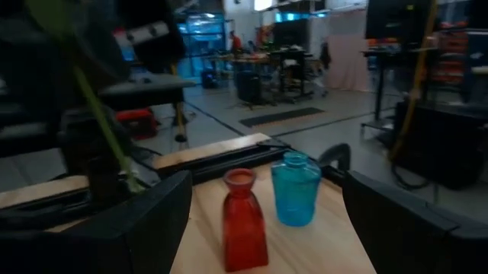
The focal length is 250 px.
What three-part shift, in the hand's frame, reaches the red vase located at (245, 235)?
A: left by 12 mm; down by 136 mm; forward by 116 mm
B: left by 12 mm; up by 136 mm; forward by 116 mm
A
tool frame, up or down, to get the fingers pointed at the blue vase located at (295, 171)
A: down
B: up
A
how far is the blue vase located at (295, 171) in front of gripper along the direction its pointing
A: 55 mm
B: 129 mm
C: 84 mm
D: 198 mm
D
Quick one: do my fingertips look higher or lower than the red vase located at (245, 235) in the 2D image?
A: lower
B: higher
B
